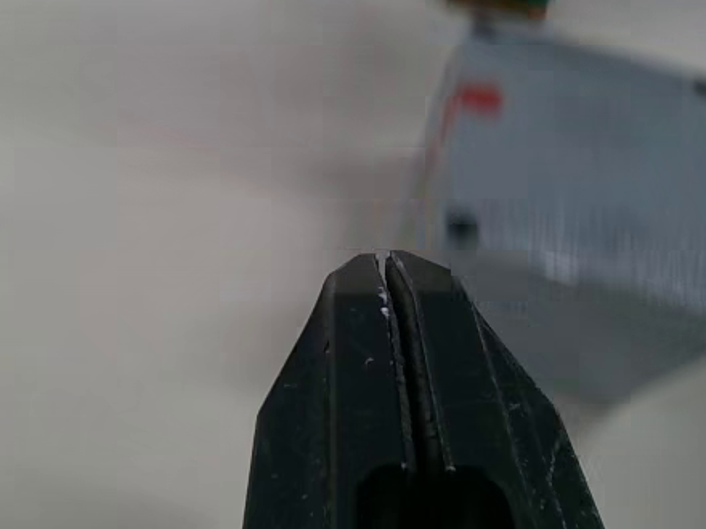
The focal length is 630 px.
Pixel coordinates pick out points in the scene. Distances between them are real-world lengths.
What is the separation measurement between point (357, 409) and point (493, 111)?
109 mm

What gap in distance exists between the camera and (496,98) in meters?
0.16

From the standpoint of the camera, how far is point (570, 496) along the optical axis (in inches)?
2.37

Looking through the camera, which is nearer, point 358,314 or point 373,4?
point 358,314

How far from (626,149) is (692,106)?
0.095 ft

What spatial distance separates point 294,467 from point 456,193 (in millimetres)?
89

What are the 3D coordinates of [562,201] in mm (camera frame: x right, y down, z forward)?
(46, -14, 142)

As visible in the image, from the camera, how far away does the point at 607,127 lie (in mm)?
158

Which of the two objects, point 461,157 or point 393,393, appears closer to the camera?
point 393,393

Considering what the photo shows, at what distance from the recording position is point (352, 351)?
0.230ft

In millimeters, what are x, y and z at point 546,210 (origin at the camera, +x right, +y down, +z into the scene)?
(42, -12, 139)

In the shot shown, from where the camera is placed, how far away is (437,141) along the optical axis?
167 millimetres

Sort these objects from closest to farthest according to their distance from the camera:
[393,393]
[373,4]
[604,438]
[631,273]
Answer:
1. [393,393]
2. [631,273]
3. [604,438]
4. [373,4]

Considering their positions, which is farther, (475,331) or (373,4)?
(373,4)

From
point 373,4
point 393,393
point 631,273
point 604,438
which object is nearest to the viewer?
point 393,393

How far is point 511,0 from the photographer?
10.37 inches

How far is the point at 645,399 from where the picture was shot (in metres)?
0.18

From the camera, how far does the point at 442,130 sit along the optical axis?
0.528 ft

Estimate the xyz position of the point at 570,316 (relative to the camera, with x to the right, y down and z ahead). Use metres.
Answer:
(0.049, 0.012, 0.146)

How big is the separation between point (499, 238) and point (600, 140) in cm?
4.4

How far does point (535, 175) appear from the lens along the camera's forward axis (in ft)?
0.47

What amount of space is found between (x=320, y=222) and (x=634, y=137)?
0.291ft

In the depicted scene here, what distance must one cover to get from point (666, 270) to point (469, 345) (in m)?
0.09
